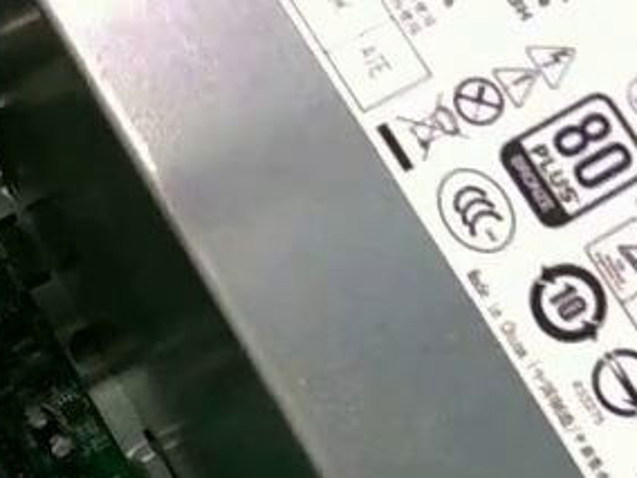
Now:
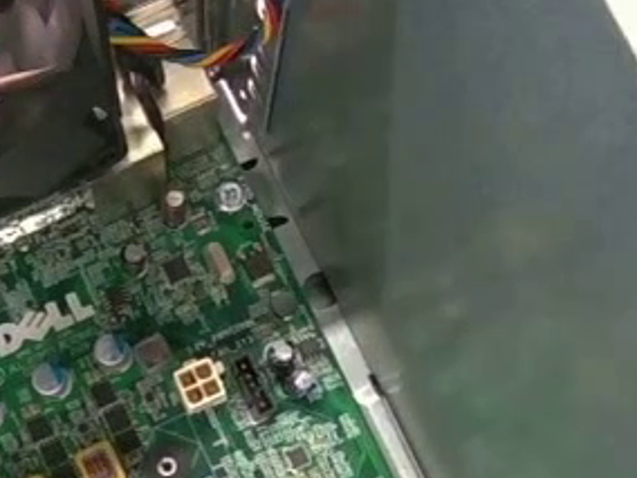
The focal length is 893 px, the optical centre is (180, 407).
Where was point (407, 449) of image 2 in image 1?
out of view
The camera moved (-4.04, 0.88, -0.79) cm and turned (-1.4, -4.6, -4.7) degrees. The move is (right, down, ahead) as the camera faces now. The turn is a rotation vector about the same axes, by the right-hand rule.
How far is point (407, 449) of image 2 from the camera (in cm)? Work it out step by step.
In image 1: out of view, so can't triangulate
Depth by eye ≈ 22.7 cm
